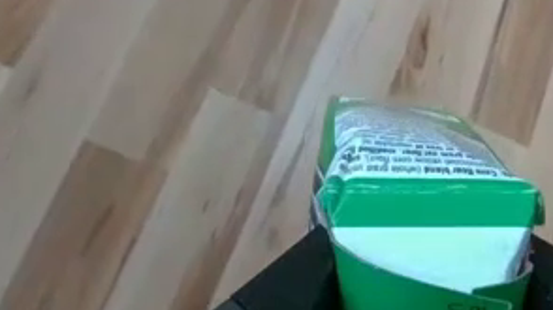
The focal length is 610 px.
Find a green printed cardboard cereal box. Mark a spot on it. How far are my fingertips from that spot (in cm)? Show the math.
Where the fingertips would meet: pixel (425, 252), depth ≈ 11.0 cm
Green printed cardboard cereal box: pixel (429, 215), depth ≈ 8.4 cm
Forward = object depth - fingertip depth = 8.4 - 11.0 = -2.6 cm
Right of the fingertips ≈ -0.2 cm
Down from the fingertips ≈ -0.9 cm
Straight-line distance = sqrt(forward^2 + right^2 + down^2) = sqrt((-2.6)^2 + (-0.2)^2 + (-0.9)^2) = 2.8 cm
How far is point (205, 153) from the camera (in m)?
0.31
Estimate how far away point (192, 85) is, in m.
0.32
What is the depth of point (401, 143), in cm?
10.4
